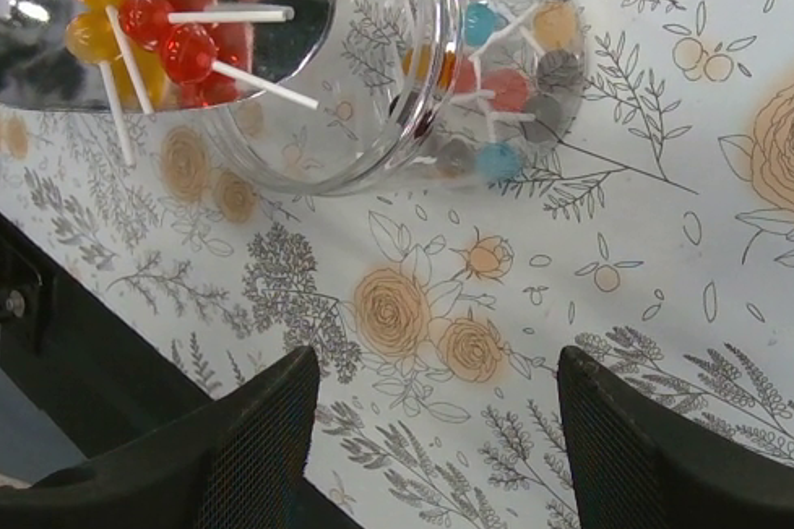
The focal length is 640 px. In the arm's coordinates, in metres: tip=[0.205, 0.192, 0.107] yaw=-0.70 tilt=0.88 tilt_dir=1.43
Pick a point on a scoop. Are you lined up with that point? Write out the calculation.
Scoop: pixel (4, 20)
Where the gripper would land if it went straight down: (583, 296)
Offset right in the picture ~ -0.093 m
Offset up in the picture ~ 0.079 m
Picture right, in the arm's axes = (cos(yaw), sin(yaw)) = (cos(-0.70), sin(-0.70)) = (0.765, -0.644)
Picture up, in the arm's axes = (-sin(yaw), cos(yaw)) = (0.644, 0.765)
Move = offset right * picture right + offset up * picture up = -0.093 * (0.765, -0.644) + 0.079 * (0.644, 0.765) = (-0.020, 0.120) m
New position = tip + move = (0.205, 0.192) + (-0.020, 0.120) = (0.185, 0.312) m
Length of the move = sqrt((-0.020)**2 + 0.120**2) = 0.122 m
Lined up (within 0.02 m)? 0.122 >= 0.02, so no
